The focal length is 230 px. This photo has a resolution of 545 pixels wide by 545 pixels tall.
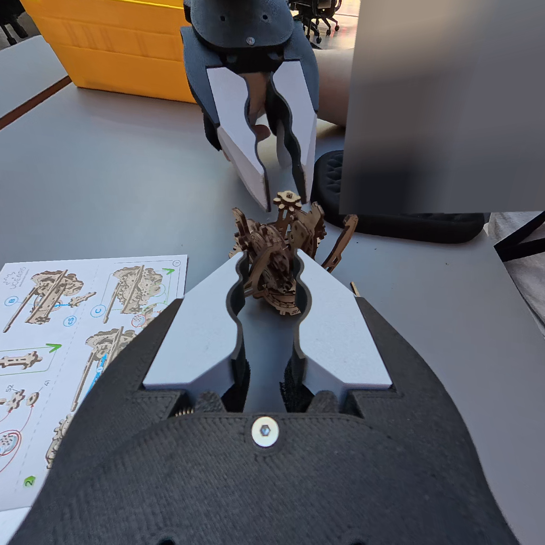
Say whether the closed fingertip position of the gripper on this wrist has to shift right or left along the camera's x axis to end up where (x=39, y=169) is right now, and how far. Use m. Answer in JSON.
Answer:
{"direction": "left", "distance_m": 0.253}

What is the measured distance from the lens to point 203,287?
10.0 centimetres

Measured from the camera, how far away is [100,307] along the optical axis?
0.172 metres

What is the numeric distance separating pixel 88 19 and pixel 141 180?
229 millimetres

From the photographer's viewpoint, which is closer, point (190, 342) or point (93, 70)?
point (190, 342)

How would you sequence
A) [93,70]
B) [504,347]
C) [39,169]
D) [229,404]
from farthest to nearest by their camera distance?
[93,70] → [39,169] → [504,347] → [229,404]

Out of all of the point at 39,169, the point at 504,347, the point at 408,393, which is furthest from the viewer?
the point at 39,169

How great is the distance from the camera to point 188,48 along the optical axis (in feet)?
0.509

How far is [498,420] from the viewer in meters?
0.150

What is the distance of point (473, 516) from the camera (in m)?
0.042

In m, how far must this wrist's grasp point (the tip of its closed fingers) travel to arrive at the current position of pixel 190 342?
0.090

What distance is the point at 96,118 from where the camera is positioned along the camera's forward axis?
31.3 centimetres

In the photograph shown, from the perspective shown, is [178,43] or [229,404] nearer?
[229,404]

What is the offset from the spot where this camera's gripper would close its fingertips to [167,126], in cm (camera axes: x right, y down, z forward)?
(-14.6, -18.9, 16.4)

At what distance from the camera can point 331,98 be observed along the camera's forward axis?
0.946 ft

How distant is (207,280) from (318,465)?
3.14 inches

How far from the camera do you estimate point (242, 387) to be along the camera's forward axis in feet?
0.491

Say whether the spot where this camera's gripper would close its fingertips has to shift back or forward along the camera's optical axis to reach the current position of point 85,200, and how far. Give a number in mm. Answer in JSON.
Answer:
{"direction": "forward", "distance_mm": 77}

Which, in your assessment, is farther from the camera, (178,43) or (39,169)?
(178,43)

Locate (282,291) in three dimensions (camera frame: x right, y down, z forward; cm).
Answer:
(0.7, 1.2, 15.2)

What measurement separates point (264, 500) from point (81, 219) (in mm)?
266

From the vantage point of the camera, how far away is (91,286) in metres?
0.180

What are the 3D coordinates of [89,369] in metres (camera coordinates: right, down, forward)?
(-0.118, 0.062, 0.148)

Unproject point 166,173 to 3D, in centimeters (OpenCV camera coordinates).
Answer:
(-12.1, -11.3, 26.2)

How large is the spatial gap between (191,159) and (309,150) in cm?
17.8

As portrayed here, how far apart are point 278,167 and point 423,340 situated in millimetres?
239

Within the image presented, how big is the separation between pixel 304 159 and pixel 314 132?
25 millimetres
